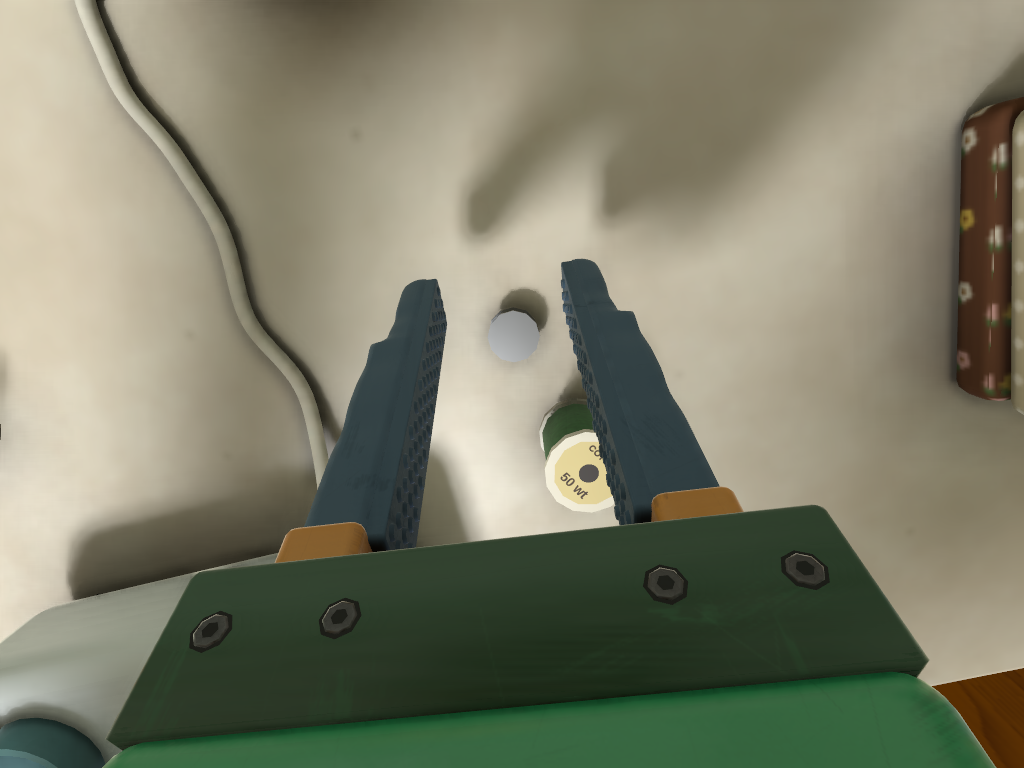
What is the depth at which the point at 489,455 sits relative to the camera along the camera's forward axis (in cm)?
22.5

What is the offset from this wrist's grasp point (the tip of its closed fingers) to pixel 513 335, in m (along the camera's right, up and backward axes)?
(0.004, -0.010, -0.033)

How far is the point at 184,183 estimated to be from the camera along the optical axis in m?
0.189

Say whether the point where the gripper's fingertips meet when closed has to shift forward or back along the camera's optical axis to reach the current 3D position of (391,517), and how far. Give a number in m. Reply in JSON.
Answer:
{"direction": "back", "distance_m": 0.080}

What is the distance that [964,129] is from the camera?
0.608 ft

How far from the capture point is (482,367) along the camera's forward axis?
0.703 feet

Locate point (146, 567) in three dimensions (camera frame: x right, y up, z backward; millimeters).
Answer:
(-173, -87, -241)

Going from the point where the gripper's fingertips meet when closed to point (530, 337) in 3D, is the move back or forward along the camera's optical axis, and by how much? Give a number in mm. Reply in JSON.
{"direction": "forward", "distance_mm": 33}

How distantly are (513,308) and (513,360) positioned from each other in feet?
0.072

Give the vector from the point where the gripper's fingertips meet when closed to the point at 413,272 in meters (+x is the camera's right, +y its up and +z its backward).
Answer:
(-0.036, 0.015, -0.038)

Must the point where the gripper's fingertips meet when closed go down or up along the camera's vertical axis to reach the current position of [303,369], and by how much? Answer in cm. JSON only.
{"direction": "down", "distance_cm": 2.3}

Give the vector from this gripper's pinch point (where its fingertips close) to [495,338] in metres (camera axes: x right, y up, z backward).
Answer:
(-0.003, -0.012, -0.034)

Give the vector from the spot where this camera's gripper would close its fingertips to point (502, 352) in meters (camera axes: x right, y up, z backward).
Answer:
(-0.001, -0.017, -0.035)

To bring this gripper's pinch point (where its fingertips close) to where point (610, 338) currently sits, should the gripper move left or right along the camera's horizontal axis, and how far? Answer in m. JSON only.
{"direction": "right", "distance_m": 0.026}

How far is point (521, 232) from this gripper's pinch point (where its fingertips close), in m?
0.046

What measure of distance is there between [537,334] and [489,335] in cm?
1.9

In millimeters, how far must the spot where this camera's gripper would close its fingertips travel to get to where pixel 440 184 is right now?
60

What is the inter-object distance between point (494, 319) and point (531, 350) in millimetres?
21

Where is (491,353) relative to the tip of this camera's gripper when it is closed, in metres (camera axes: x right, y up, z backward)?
(-0.005, -0.017, -0.047)

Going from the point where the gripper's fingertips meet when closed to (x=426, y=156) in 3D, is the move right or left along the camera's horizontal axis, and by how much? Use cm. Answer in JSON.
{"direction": "left", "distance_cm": 2.9}
